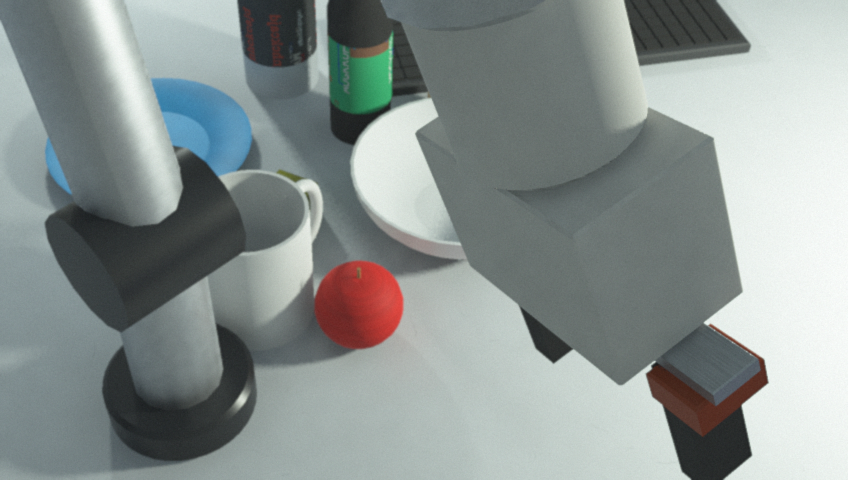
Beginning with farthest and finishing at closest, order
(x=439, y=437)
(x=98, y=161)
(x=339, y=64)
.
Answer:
1. (x=339, y=64)
2. (x=439, y=437)
3. (x=98, y=161)

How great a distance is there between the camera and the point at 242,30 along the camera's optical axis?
3.282ft

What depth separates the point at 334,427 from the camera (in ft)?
2.526

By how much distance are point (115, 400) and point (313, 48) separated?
43.5 cm

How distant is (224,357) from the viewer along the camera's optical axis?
2.519 ft

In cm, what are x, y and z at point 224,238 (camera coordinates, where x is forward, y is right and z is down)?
(64.3, -12.6, -0.1)

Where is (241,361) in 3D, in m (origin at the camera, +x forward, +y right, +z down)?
(0.766, -0.137, 0.091)

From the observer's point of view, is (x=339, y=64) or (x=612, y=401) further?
(x=339, y=64)

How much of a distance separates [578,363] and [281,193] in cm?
27.4

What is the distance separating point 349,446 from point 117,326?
0.209 meters

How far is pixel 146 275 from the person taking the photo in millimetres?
608

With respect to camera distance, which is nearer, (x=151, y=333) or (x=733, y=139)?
(x=151, y=333)

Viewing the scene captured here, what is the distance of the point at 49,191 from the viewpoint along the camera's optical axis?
93.3cm

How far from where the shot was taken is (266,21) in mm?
971

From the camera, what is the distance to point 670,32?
1121 millimetres

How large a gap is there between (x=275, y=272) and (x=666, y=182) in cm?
51.8

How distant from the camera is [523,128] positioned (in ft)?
0.869
